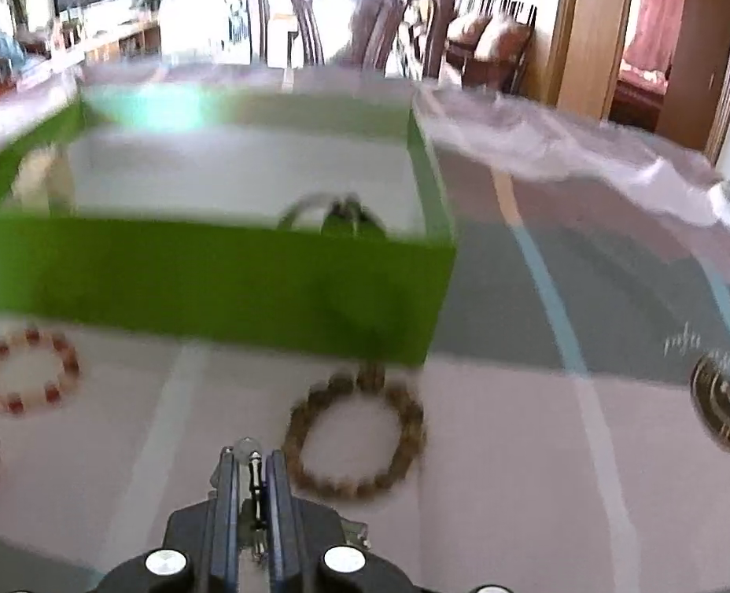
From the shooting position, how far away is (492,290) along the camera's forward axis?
30.4 cm

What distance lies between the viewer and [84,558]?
0.137 m

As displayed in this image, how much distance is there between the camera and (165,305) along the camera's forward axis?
21.5 cm

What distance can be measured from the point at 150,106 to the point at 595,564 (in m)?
0.418

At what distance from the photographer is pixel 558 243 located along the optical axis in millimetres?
367

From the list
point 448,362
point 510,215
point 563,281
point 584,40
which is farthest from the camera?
point 584,40

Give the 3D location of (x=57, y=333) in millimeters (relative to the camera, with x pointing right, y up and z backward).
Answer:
(-162, -18, -220)

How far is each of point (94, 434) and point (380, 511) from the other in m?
0.126

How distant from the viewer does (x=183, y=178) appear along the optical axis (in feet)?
1.176

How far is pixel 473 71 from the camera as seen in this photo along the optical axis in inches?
94.36

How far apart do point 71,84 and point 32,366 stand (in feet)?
2.016

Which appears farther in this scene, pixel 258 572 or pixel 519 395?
pixel 519 395

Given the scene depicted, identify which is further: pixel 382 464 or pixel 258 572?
pixel 382 464

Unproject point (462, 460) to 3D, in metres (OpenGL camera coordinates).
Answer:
(0.045, -0.070, -0.202)

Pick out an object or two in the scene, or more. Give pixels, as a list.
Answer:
- brown bead bracelet [356,442]
- pale green bead bracelet [254,509]

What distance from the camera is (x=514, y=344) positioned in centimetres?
26.7

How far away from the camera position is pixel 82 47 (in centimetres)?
298.8

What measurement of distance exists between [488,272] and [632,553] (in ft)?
0.649
